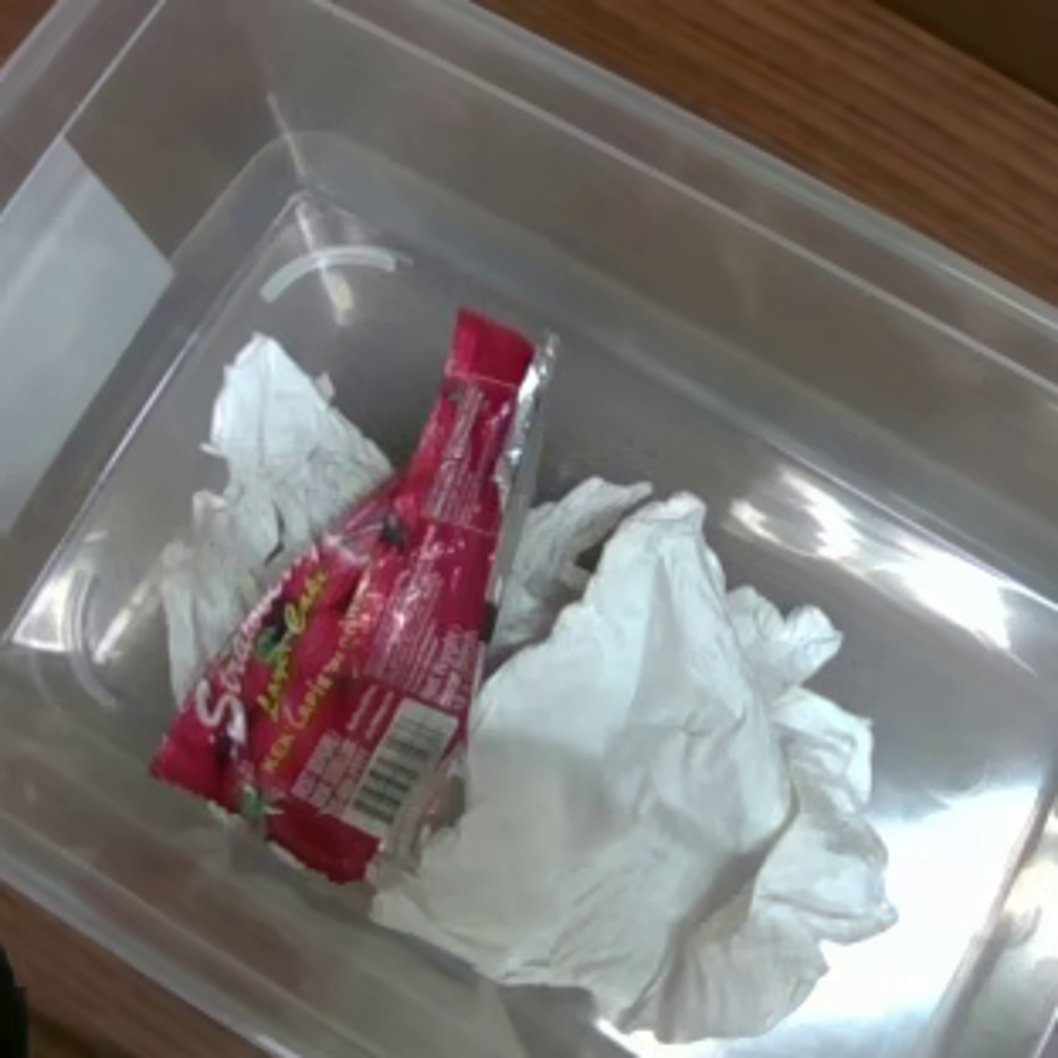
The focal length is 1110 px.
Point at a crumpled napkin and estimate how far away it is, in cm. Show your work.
Pixel: (652, 781)
Opposite edges: (533, 985), (832, 629)
Apparent size = sqrt((832 - 533)**2 + (985 - 629)**2) = 465 px
Actual size ~ 11.5 cm
Depth = focal length * actual size / apparent size = 1110 * 11.5 / 465 = 27.5 cm
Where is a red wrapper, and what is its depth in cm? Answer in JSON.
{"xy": [354, 629], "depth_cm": 26.7}
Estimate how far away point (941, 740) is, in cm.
29.7
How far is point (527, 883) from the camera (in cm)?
26.7
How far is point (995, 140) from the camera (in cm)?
32.2
